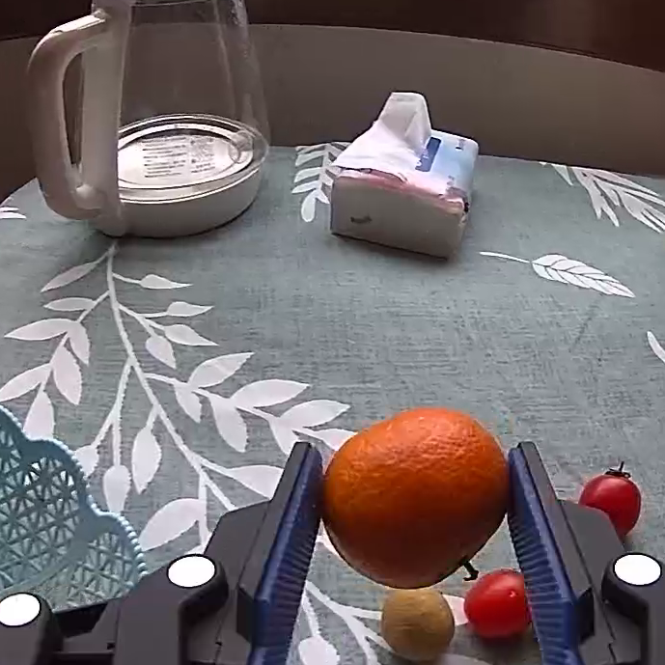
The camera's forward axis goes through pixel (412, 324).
[request] Give the position of the tissue pack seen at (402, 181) in the camera frame (x right, y down, z forward), in cm.
[reply] [-0.5, -8.8, 39.9]
